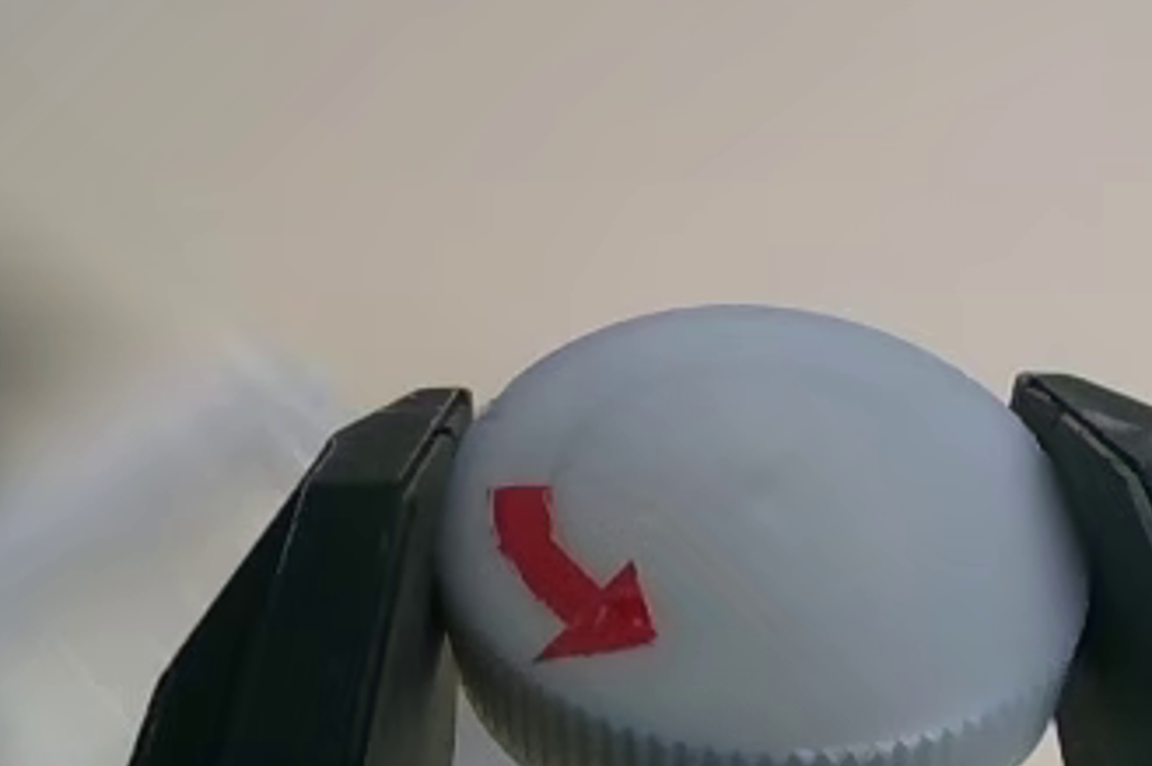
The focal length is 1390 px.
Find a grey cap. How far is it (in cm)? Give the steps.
Pixel: (761, 564)
Opposite edges: (446, 578), (1083, 578)
Size in the image = 1083 - 446 = 637 px
Physical size ~ 4.9 cm
Distance from the camera = focal length * physical size / size in the image = 1390 * 4.9 / 637 = 10.7 cm
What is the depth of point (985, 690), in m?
0.098
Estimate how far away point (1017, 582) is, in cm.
10.5
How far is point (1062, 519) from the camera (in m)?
0.111
